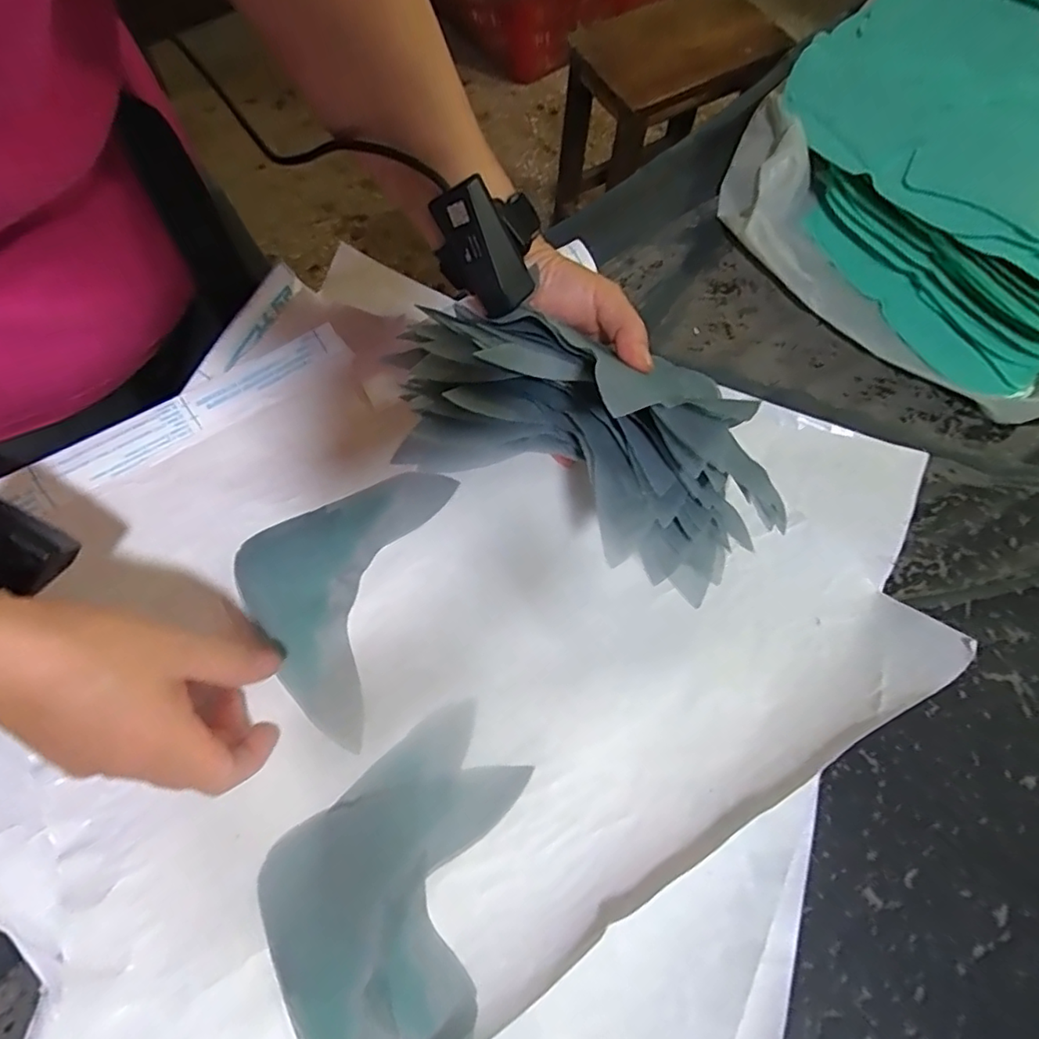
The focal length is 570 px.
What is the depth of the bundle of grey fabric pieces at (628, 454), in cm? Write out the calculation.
Edge pixels: (404, 349), (783, 531)
True size ≈ 22.0 cm
Apparent size = √((783 - 404)² + (531 - 349)²) = 420 px
Distance = focal length × true size / apparent size = 570 × 22.0 / 420 = 29.9 cm
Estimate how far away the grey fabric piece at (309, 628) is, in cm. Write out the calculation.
Edge pixels: (441, 475), (341, 747)
True size ≈ 18.5 cm
Apparent size = √((441 - 341)² + (747 - 475)²) = 290 px
Distance = focal length × true size / apparent size = 570 × 18.5 / 290 = 36.4 cm
